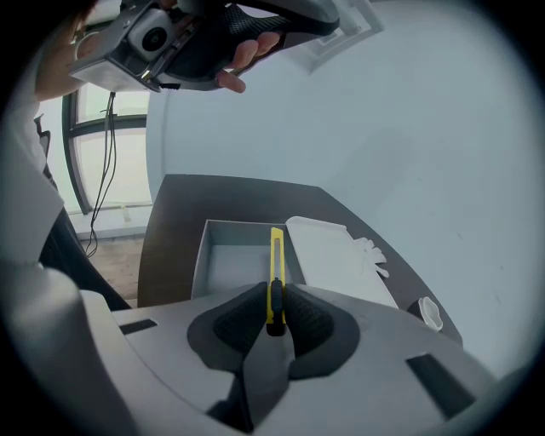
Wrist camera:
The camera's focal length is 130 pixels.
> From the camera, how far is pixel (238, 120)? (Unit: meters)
Looks like 0.663m.
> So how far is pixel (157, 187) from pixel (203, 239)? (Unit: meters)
Somewhere around 0.858m.
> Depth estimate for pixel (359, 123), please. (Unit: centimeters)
It's 55.9cm away.
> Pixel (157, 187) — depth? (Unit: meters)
Its depth is about 0.655m.
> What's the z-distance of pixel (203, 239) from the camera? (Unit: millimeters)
Around 163mm.
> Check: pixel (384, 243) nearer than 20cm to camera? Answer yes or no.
no
